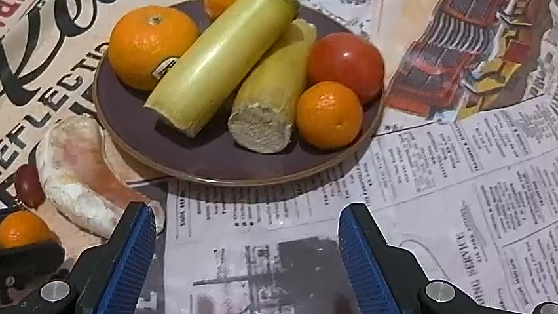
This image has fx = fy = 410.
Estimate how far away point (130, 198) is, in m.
0.217
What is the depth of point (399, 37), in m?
0.302
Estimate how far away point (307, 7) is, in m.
0.327
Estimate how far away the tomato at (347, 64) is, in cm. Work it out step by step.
Real span ≈ 4.9 cm
Opposite edges: (311, 50), (383, 79)
Span in pixels = √((383 - 311)² + (79 - 50)²) = 78 px
Depth = focal length · real span / span in pixels = 410 · 4.9 / 78 = 25.8 cm
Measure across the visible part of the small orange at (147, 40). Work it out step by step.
Real span ≈ 5.9 cm
Opposite edges: (117, 76), (175, 8)
Span in pixels = √((175 - 117)² + (76 - 8)²) = 89 px
